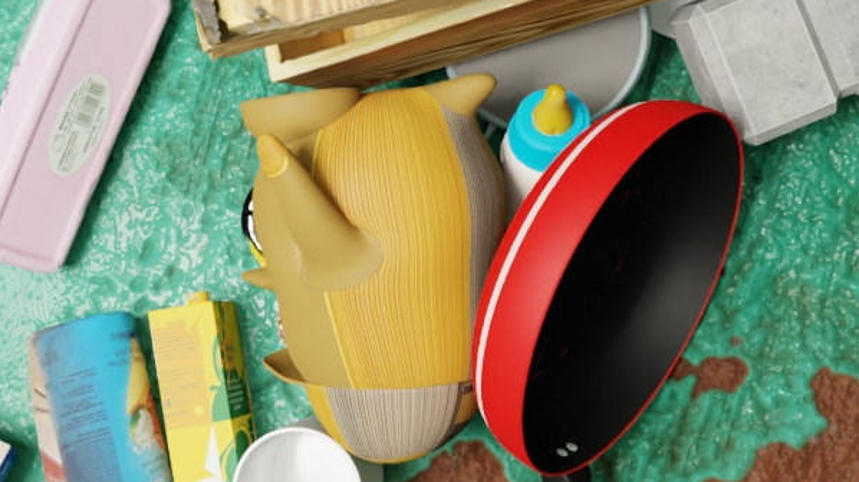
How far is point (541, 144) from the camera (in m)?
0.705
